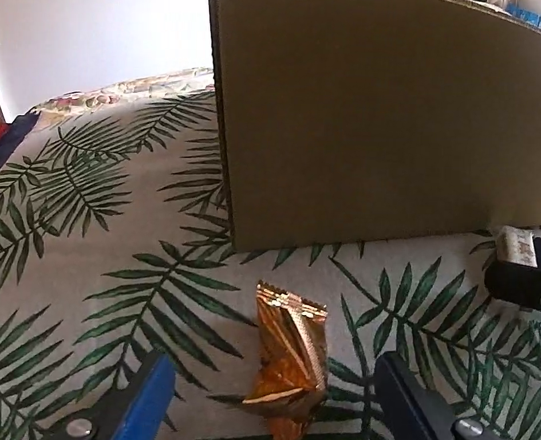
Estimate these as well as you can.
> Camera-to-spot at <380, 164> range? (in millimeters) Return JSON.
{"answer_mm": 140}
> Work out how far the spot at <94, 54> is from the camera's viewpoint. (in millimeters) Return JSON.
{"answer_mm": 1608}
> Compute the norm of the vector from the spot at <380, 164> to the spot at <77, 382>. (in millimeters) Return JSON.
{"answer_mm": 154}
> Please determine how far apart the spot at <149, 18> and the spot at <409, 139> are. (in millimeters) Return JSON.
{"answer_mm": 1923}
> how far away is the spot at <181, 133> from the spot at <395, 431>
(in millimeters) Return JSON.
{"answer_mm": 246}
> Distance of the spot at <395, 431> from camera < 37 millimeters? Return JSON.
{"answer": false}
